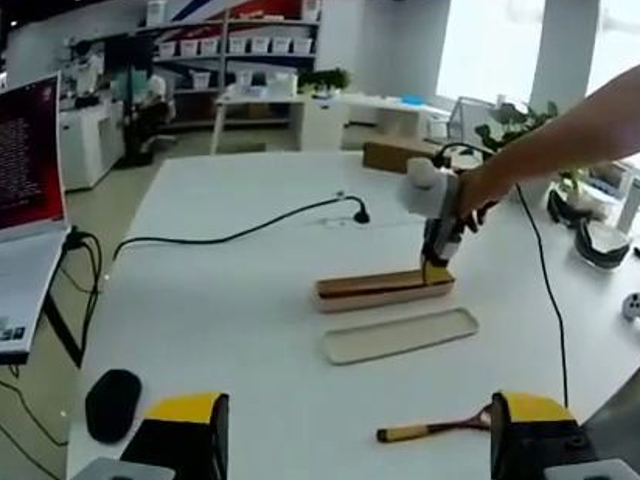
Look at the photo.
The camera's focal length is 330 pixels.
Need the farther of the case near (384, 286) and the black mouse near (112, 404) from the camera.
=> The case, by depth.
